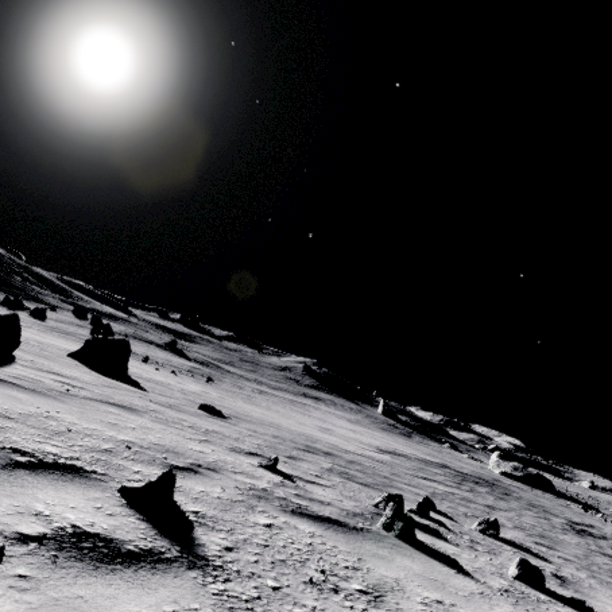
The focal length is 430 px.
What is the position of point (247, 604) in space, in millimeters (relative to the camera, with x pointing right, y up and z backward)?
(-243, -1237, -1647)

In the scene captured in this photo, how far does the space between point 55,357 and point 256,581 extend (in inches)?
436

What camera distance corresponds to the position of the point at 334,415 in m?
40.8

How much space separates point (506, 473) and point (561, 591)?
163 feet

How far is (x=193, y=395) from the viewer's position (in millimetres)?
15340

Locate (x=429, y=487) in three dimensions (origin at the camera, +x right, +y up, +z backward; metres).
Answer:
(3.63, -5.50, -12.62)

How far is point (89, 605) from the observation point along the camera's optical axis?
126 centimetres

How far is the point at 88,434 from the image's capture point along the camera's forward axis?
3638mm

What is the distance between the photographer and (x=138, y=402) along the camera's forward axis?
7591 millimetres

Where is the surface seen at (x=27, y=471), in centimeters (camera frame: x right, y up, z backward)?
(-157, -94, -225)

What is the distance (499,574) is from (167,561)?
3.59 meters

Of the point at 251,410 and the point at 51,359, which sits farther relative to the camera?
the point at 251,410

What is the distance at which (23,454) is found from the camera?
249 cm

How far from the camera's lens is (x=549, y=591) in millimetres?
4087

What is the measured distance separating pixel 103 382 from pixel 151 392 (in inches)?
70.2

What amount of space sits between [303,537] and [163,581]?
152cm

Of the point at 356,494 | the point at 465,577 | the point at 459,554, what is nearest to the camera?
the point at 465,577

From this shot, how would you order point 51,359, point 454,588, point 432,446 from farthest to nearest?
point 432,446, point 51,359, point 454,588

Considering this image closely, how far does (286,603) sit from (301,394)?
67.4 metres

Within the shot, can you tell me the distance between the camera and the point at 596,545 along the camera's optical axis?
537 inches

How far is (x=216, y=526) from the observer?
2.46 metres

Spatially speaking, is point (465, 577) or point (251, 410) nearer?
point (465, 577)
